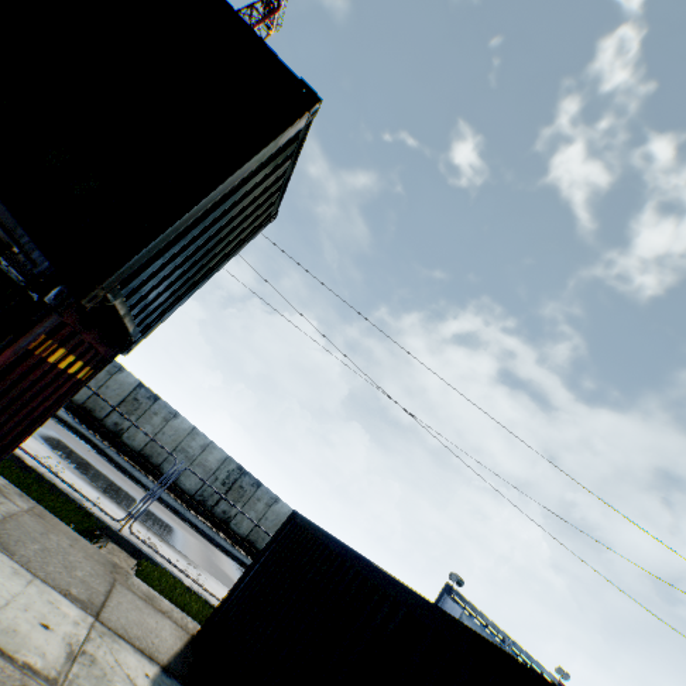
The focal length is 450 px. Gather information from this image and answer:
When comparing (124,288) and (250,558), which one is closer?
(124,288)

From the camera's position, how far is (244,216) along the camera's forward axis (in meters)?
5.82

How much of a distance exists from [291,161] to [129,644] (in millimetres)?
7103

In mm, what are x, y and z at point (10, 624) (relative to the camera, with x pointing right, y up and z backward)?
(-3723, -3169, -4964)

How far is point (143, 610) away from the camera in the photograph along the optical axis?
788 cm

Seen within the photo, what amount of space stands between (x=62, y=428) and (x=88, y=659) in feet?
54.2

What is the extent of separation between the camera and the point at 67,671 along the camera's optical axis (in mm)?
4917

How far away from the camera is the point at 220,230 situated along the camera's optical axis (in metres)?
5.38

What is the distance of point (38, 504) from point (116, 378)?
1632 centimetres

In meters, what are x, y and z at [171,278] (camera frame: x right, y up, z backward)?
(-1.91, 0.70, -5.18)

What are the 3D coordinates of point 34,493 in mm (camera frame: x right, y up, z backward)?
(-6282, -3092, -9216)

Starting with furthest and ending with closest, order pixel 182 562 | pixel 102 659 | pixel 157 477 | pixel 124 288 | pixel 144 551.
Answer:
pixel 157 477 > pixel 182 562 > pixel 144 551 > pixel 102 659 > pixel 124 288

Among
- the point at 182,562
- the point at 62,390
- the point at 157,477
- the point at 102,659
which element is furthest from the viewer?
the point at 157,477

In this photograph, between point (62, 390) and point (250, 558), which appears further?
point (250, 558)

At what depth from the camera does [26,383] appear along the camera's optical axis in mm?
4181

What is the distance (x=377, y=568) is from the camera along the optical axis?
5406 millimetres

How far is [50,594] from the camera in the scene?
612cm

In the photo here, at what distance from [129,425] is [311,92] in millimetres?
22955

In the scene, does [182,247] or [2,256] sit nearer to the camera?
[2,256]

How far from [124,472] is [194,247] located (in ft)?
62.4

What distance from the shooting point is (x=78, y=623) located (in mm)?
5981

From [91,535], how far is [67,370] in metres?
6.75

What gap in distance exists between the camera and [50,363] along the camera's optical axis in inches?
169
